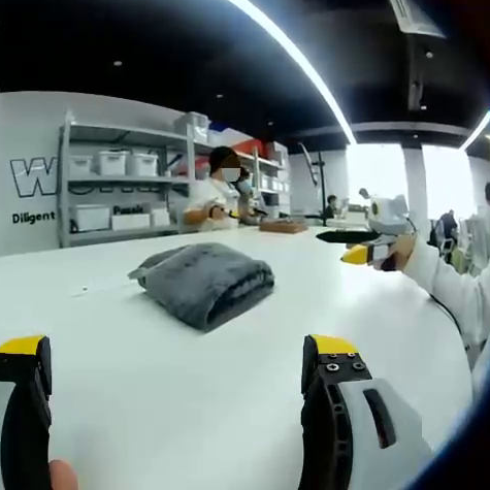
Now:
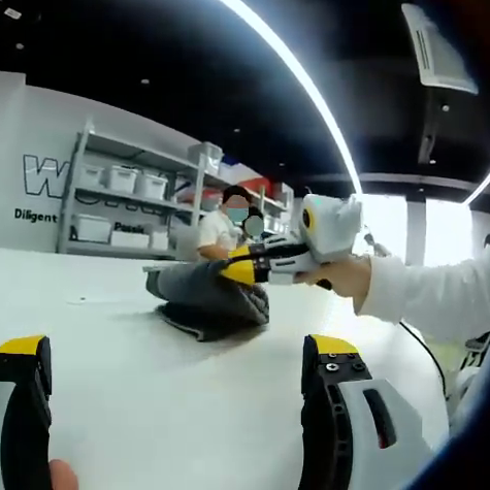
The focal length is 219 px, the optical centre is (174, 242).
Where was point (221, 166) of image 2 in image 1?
[209, 134]
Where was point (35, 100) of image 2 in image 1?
[11, 105]
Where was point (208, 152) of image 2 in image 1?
[194, 121]
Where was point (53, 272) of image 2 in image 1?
[55, 268]
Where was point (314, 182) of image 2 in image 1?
[306, 137]
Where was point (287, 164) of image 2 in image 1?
[276, 122]
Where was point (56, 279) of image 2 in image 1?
[58, 274]
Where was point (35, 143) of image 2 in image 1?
[19, 147]
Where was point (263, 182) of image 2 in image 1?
[255, 143]
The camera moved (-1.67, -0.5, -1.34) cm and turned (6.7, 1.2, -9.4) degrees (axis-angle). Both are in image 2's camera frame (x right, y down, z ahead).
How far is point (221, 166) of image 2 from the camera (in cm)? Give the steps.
In image 1: (209, 134)
Lens distortion: too large to triangulate
Depth ≈ 310.4 cm
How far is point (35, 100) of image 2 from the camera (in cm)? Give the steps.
In image 1: (11, 105)
Lens distortion: too large to triangulate
Depth ≈ 188.8 cm
